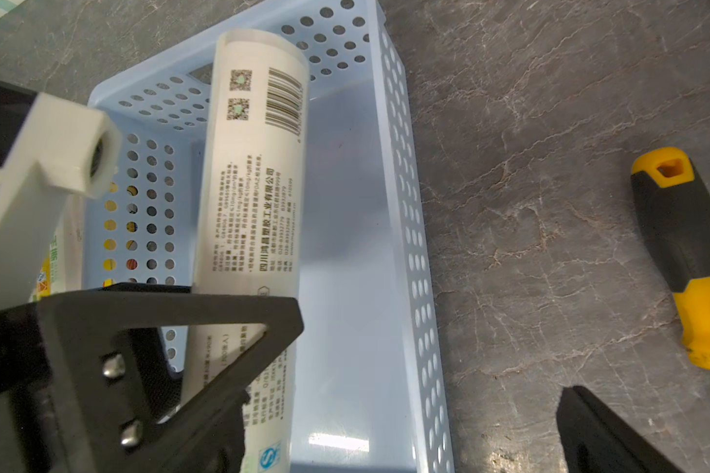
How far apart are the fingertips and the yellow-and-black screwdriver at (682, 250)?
165 mm
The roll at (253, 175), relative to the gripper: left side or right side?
Left
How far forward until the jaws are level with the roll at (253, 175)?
84 mm
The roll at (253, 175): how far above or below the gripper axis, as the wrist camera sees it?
41 mm up
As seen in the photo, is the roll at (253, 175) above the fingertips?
Yes
